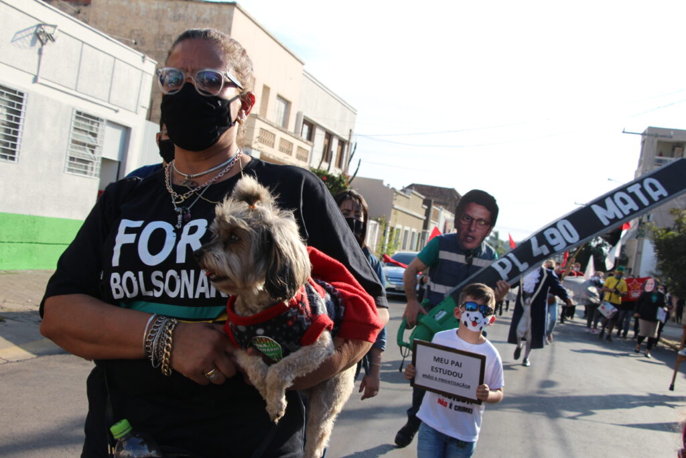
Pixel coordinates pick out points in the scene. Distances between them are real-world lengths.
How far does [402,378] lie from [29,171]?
870cm

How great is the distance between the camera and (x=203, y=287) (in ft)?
5.76

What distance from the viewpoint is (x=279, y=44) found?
22.9 m

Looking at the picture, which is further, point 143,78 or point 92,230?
point 143,78

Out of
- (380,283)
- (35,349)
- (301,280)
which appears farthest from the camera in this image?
(35,349)

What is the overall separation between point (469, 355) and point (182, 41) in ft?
9.23

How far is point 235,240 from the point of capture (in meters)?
1.67

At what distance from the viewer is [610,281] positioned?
1784 centimetres

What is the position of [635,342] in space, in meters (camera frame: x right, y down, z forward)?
(9.14, 3.56, 18.30)

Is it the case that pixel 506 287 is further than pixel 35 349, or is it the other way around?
pixel 35 349

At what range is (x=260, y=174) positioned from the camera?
192cm

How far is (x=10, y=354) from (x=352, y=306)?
618cm

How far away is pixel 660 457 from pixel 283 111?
2114cm

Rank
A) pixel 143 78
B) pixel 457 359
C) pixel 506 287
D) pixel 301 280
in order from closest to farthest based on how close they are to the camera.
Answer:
pixel 301 280 < pixel 457 359 < pixel 506 287 < pixel 143 78

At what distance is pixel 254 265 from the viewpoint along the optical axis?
1692 mm

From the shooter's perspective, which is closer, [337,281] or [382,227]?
[337,281]

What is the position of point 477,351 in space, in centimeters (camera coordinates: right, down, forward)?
(97, 88, 422)

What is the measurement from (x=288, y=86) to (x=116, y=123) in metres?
11.3

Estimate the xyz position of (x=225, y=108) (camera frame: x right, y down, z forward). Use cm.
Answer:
(-40, -41, 198)

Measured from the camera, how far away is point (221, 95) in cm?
195

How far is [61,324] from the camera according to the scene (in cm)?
172

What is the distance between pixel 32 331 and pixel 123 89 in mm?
8173

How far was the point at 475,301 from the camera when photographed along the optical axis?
172 inches
